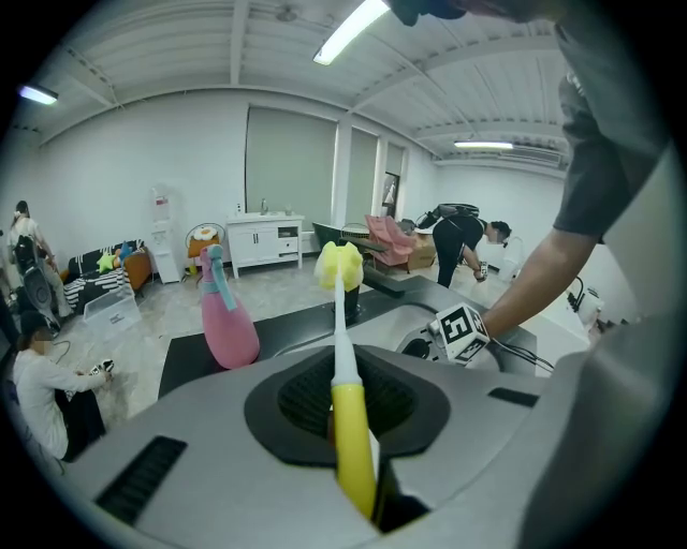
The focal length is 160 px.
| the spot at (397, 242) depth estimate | 2.51 m |
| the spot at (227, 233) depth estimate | 2.09 m |
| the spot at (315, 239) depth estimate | 2.89 m |
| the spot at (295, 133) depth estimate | 2.12 m |
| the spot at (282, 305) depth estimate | 1.61 m |
